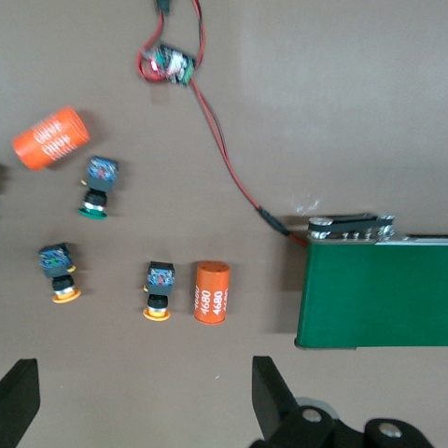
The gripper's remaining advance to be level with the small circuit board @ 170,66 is 29.3 cm.
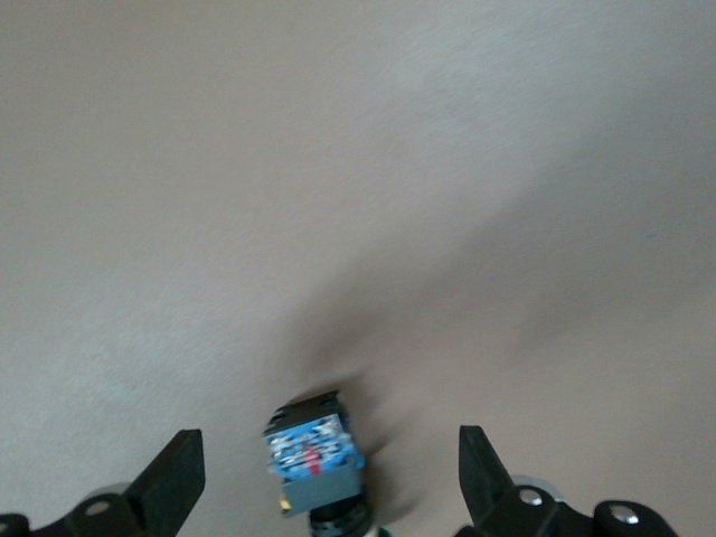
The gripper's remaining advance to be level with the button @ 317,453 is 2.0 cm.
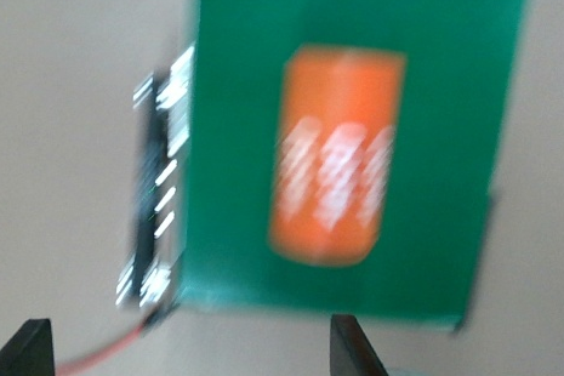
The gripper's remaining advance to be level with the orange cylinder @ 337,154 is 5.4 cm.
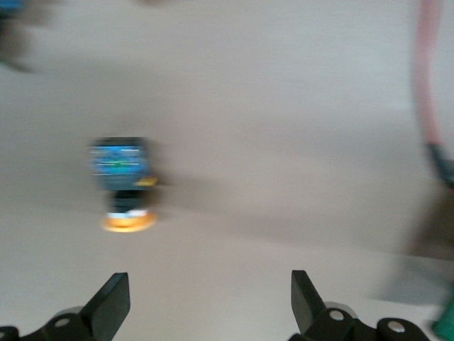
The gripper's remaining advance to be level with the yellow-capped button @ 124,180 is 6.4 cm.
